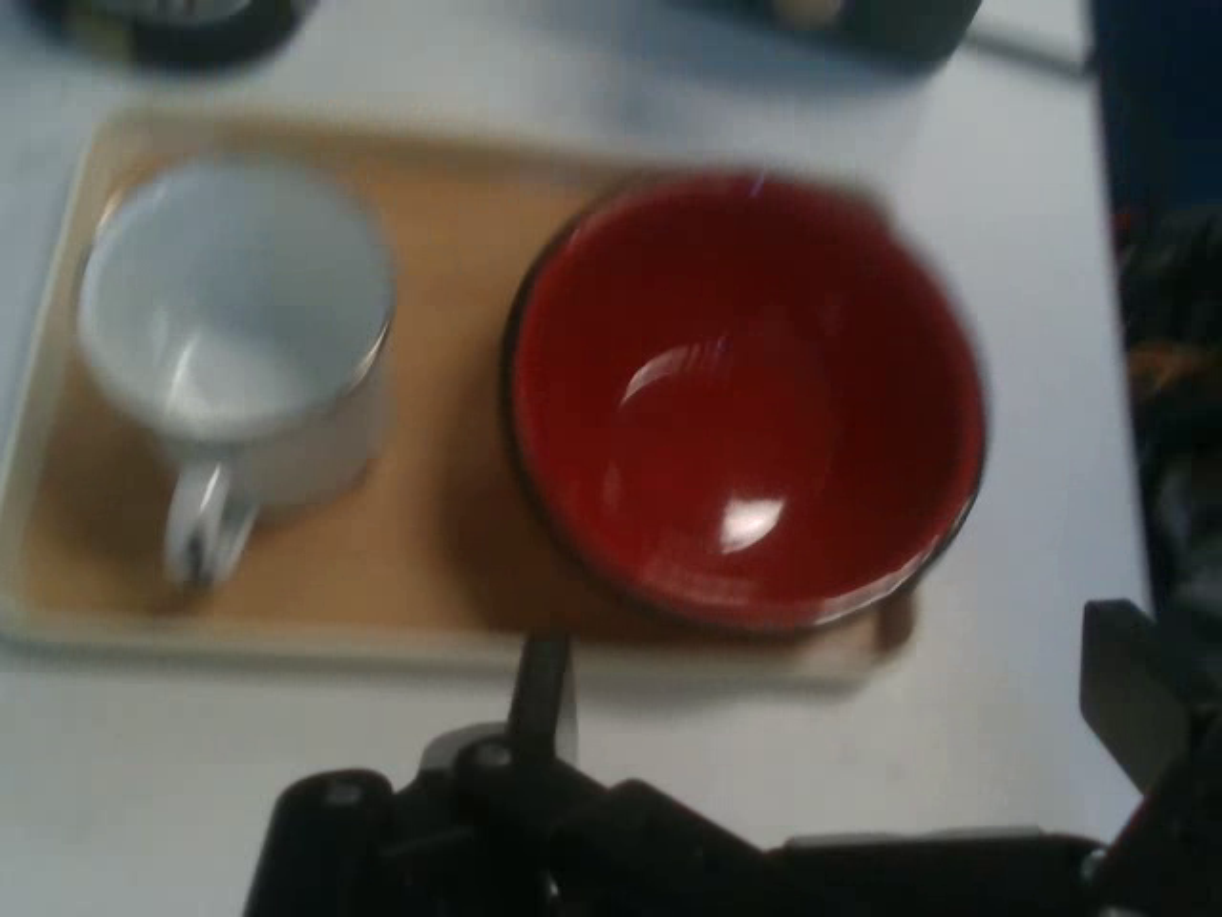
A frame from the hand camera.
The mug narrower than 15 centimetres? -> yes
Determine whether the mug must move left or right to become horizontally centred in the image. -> right
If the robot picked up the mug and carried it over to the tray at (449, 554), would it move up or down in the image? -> down
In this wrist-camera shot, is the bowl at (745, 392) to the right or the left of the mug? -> right
